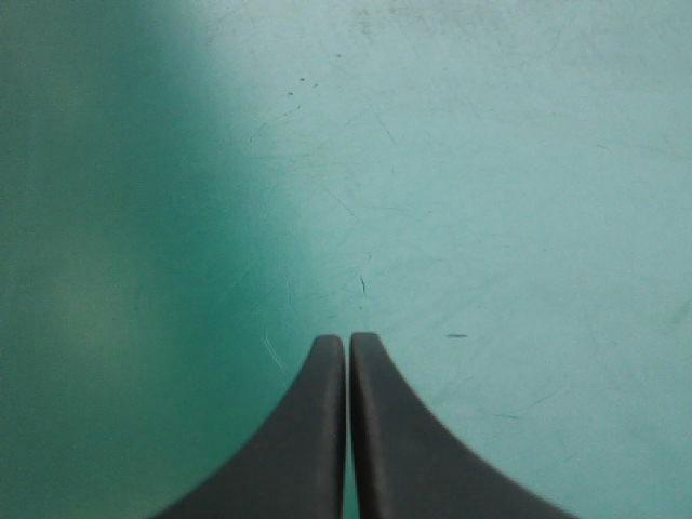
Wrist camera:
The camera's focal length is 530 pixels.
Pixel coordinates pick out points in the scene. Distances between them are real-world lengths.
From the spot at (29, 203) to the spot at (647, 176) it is 34.0cm.
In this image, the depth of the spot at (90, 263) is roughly 28.8cm.
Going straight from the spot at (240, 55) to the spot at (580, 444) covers 29.5cm.
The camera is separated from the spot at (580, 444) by 22.0cm.
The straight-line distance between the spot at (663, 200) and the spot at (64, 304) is 30.8cm.
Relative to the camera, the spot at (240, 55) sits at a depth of 35.6cm.
